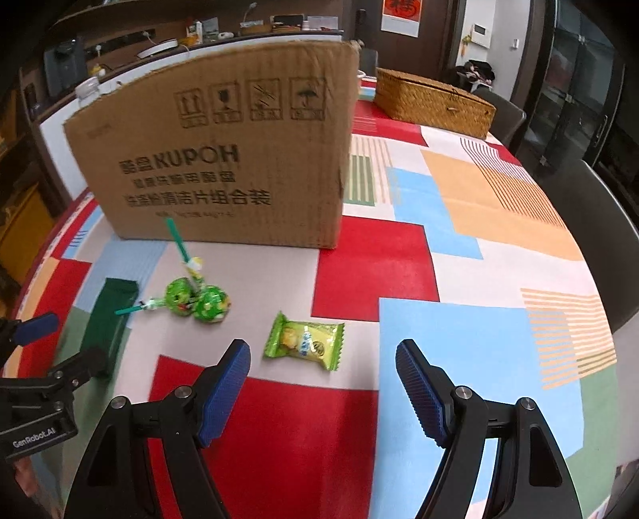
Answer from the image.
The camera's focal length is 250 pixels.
What is the distance between the camera and point column 314, row 330? Round it.
Measured from the camera, point column 314, row 330 is 15 centimeters away.

Distance of the lime-yellow candy wrapper near column 304, row 339 from the lens? Round it.
The lime-yellow candy wrapper near column 304, row 339 has a depth from the camera of 14 centimeters.

Going by depth from the camera, is point column 412, row 244 the nearer one relative to point column 486, row 333?
No.

